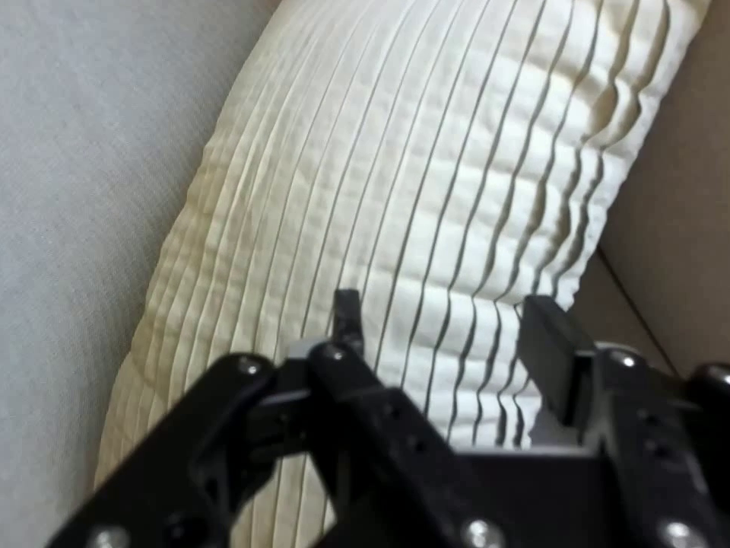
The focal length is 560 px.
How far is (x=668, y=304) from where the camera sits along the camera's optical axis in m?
0.444

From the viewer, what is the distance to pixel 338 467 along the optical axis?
10.8cm

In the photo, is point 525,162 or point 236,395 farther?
point 525,162

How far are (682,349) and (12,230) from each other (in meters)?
0.525

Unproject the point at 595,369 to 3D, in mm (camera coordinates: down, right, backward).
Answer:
(21, 50, -125)

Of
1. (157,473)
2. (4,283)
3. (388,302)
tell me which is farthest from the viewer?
(4,283)

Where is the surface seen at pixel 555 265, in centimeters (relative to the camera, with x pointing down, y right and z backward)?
(-0.4, 8.9, -26.7)

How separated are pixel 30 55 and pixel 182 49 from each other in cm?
11.2

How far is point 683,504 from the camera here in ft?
0.250

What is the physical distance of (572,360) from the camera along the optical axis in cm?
13.5

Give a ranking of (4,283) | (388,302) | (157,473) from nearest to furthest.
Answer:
1. (157,473)
2. (388,302)
3. (4,283)

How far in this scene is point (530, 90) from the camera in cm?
25.4

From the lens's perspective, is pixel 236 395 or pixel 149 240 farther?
pixel 149 240

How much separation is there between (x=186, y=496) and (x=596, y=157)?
240 millimetres

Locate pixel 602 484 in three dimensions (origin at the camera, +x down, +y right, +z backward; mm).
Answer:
(33, 38, -91)

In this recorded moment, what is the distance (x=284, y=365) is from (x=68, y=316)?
341 mm

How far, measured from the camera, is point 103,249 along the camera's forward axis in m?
0.409

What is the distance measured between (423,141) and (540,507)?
193 mm

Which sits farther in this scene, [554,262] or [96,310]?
[96,310]

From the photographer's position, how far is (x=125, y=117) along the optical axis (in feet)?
1.370

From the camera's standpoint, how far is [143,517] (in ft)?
0.252

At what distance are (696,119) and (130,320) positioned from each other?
39.5 centimetres

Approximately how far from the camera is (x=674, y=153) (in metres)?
0.363
